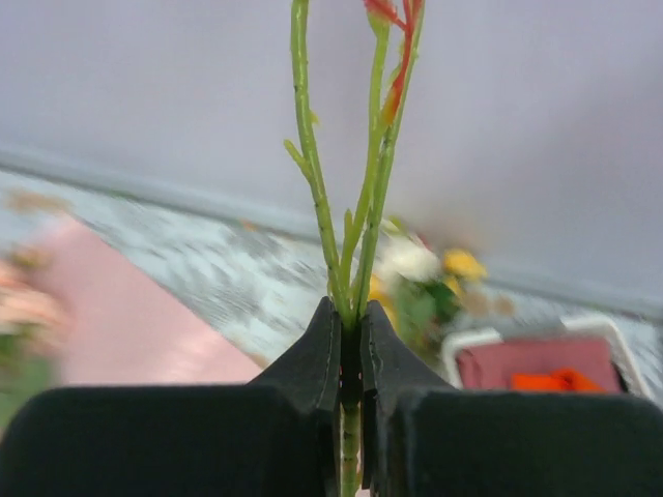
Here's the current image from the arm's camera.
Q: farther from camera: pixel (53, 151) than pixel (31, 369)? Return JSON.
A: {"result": true}
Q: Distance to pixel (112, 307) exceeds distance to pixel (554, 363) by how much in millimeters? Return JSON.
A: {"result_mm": 92}
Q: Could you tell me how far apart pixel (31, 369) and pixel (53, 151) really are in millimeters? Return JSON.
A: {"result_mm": 281}
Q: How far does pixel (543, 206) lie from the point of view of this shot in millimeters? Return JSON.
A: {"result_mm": 478}
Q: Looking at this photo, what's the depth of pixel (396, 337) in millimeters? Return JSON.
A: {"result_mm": 107}
